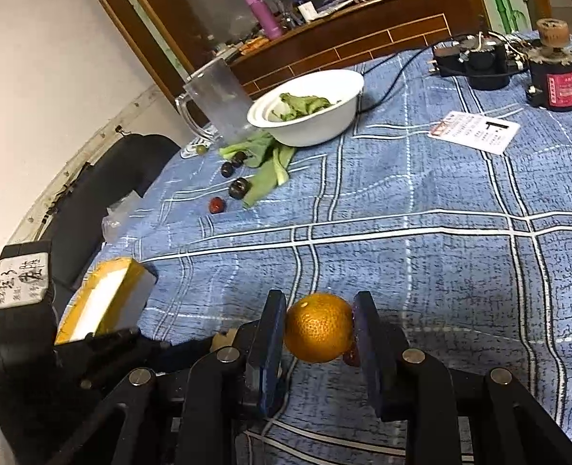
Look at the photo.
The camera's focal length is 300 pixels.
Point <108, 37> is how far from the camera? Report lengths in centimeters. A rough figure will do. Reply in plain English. Point <108, 37> is at a depth of 124 cm.
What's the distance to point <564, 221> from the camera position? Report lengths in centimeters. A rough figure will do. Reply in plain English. The distance between the lens and point <564, 221> is 12 cm.
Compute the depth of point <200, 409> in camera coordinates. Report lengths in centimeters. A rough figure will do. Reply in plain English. Measured from the camera, point <200, 409> is 6 cm away.
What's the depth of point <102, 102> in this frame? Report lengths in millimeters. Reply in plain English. Point <102, 102> sits 1299 mm from the camera.
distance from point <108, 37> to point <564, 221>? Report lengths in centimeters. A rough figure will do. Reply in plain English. The estimated distance from point <564, 221> to point <108, 37> is 204 cm.
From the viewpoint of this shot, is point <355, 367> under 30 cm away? Yes.
